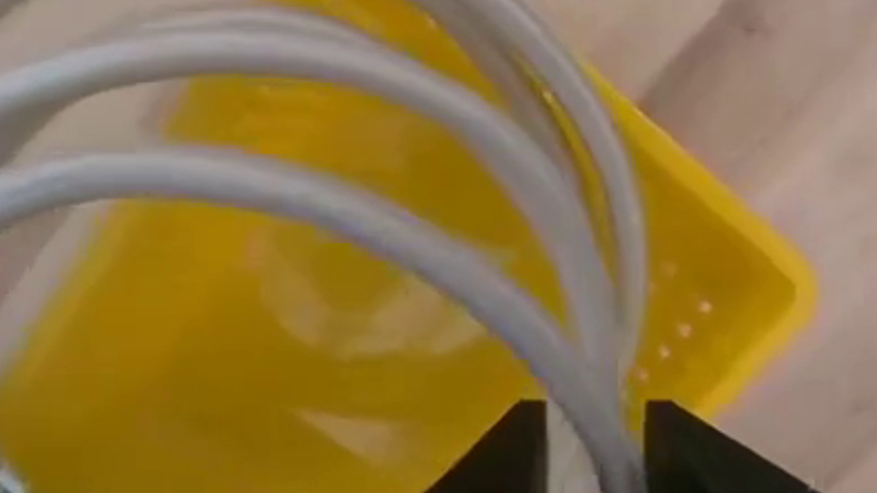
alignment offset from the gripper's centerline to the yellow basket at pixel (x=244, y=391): 9.4 cm left, then 3.7 cm down.
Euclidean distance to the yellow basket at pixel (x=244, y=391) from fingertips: 13.7 cm.
